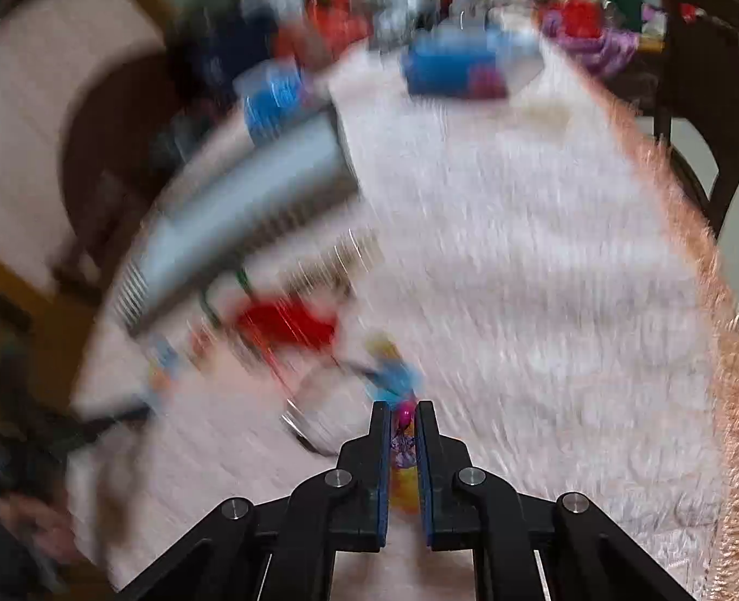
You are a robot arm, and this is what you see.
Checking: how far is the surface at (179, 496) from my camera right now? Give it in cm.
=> 19.5 centimeters
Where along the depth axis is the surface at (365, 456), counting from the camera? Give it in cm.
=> 8.2 centimeters
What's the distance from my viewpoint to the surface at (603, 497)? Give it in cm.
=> 9.3 centimeters
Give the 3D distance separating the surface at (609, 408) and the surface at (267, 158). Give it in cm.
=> 45.9 centimeters
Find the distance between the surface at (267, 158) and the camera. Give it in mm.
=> 416 millimeters
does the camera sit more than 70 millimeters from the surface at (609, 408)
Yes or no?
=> yes
